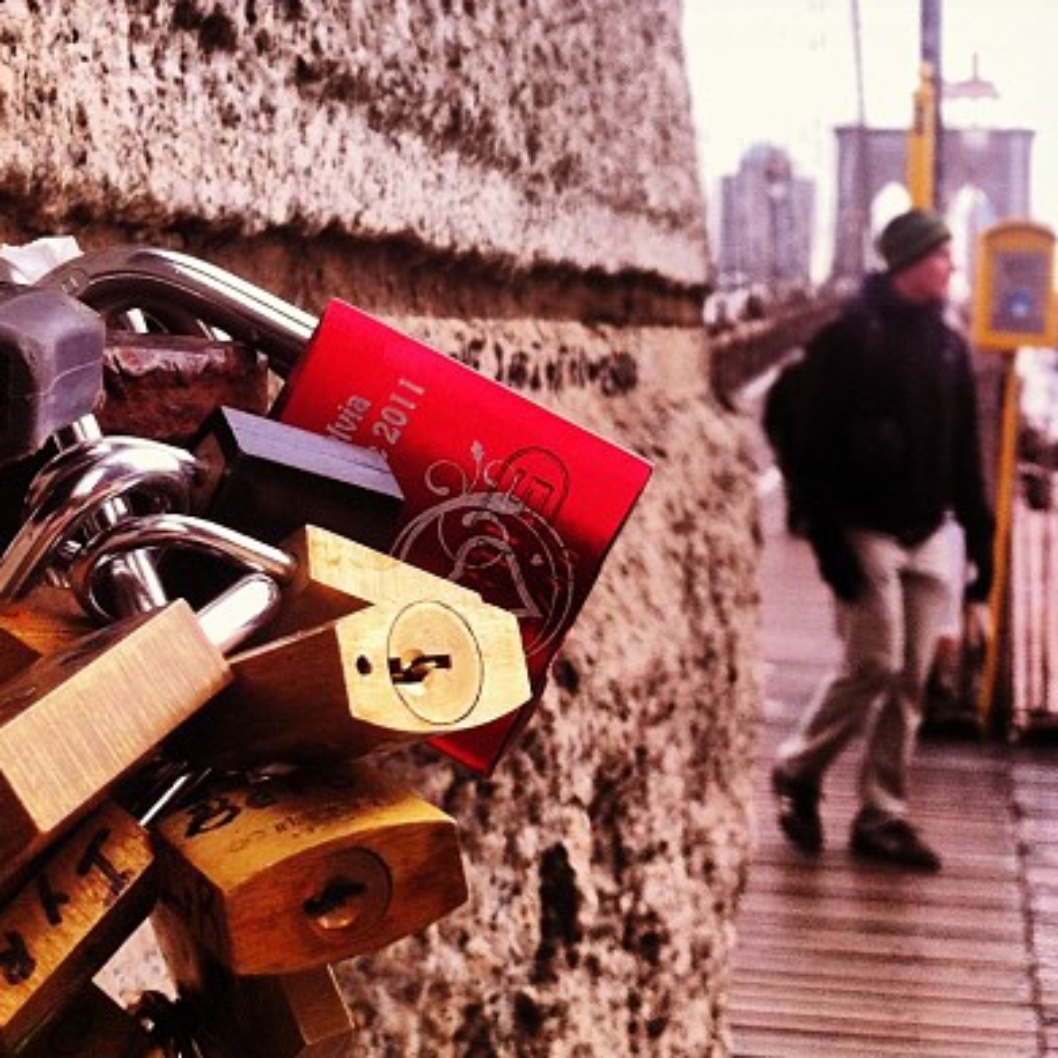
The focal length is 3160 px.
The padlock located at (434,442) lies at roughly 395mm from the camera.
